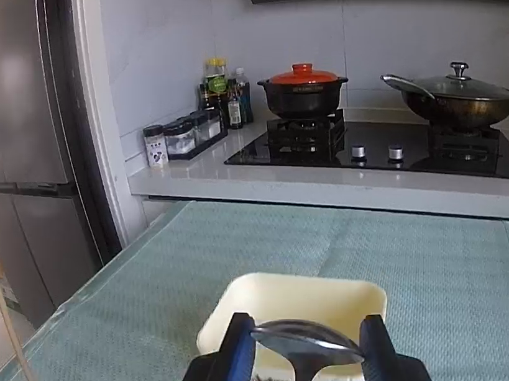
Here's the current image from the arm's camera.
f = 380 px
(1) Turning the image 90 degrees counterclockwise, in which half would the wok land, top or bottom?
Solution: top
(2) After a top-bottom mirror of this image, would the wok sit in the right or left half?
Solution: right
